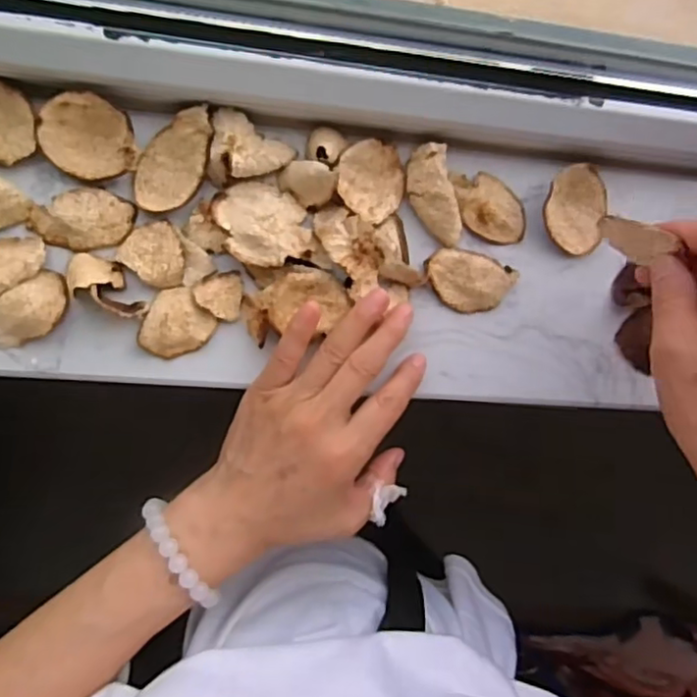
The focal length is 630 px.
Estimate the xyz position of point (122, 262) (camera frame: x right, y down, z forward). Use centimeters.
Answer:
(-12.5, -4.7, 34.6)

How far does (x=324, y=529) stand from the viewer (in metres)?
0.352

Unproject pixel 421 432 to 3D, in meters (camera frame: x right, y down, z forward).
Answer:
(0.127, 0.146, 1.095)

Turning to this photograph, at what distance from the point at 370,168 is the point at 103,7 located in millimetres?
160

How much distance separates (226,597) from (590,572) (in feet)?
2.566

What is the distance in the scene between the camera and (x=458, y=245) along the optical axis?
1.248ft

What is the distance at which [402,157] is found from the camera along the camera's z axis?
37.7 centimetres

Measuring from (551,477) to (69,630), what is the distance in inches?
34.18

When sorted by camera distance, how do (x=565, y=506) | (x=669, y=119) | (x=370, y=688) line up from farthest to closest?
(x=565, y=506) > (x=669, y=119) > (x=370, y=688)

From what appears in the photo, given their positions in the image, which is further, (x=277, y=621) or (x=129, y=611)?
(x=277, y=621)

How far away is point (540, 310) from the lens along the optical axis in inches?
15.47

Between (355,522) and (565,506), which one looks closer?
(355,522)

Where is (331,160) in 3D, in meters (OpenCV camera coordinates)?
(-0.010, -0.105, 0.352)

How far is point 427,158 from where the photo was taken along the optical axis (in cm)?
36.4

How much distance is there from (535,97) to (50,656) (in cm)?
39.1

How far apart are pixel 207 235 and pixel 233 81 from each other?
8.2 centimetres

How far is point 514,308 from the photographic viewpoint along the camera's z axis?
390 millimetres

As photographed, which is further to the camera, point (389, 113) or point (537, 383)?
point (537, 383)

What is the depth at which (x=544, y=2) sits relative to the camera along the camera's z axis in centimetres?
41.4

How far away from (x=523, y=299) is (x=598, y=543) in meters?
0.755

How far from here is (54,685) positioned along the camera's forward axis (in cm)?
31.6

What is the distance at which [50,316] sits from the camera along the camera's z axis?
338 mm

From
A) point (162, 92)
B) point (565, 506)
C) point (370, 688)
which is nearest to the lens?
point (370, 688)
